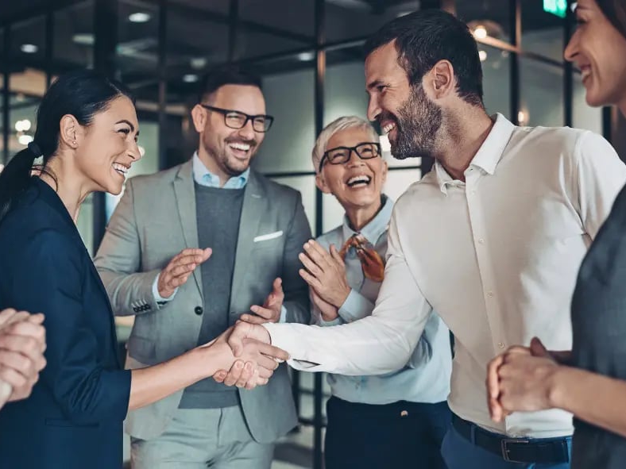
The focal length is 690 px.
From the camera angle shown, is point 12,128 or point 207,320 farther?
point 12,128

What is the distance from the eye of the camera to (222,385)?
7.47ft

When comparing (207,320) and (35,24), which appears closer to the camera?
(207,320)

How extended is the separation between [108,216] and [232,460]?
8.97 ft

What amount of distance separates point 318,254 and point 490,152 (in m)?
0.67

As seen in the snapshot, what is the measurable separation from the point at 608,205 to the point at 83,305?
1137mm

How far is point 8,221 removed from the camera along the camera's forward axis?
1423 millimetres

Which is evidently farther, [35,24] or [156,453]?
[35,24]

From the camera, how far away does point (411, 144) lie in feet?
5.85

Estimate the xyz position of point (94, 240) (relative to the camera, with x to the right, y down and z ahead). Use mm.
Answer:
(-1512, 38, 4690)

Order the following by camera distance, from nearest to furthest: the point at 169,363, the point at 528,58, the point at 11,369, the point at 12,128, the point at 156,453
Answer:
the point at 11,369, the point at 169,363, the point at 156,453, the point at 528,58, the point at 12,128

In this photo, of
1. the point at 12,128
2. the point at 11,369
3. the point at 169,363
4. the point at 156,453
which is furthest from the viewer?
the point at 12,128

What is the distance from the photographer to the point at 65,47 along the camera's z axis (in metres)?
6.68

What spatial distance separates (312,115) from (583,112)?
1756 millimetres

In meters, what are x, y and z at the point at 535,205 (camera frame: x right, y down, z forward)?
(0.51, -0.07, 1.60)

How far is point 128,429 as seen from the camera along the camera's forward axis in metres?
2.25

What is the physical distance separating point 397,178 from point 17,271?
102 inches

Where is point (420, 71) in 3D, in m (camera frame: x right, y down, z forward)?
(0.28, -0.42, 1.78)

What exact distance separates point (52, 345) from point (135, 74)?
489 cm

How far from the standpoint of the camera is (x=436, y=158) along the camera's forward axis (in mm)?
1834

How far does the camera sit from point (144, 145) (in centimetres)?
679

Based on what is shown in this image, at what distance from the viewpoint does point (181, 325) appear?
231 cm

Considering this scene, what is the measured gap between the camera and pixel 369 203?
2.44 meters
